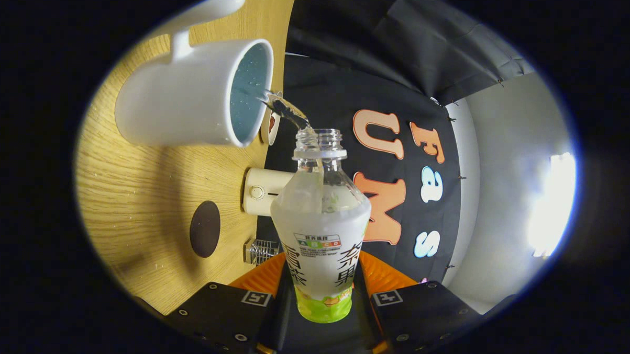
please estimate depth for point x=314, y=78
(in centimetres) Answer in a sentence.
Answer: Point x=314, y=78 is at a depth of 74.5 centimetres.
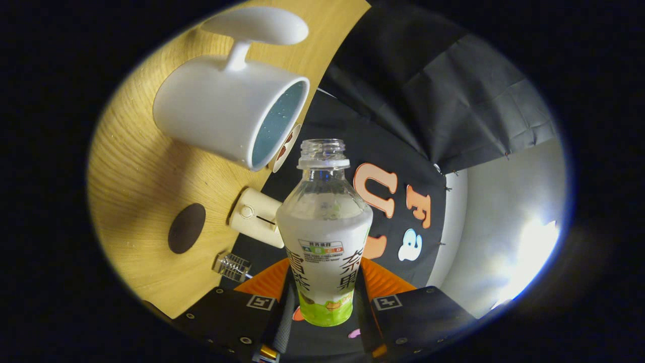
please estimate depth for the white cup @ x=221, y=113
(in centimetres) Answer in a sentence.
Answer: The white cup @ x=221, y=113 is at a depth of 5.3 centimetres.
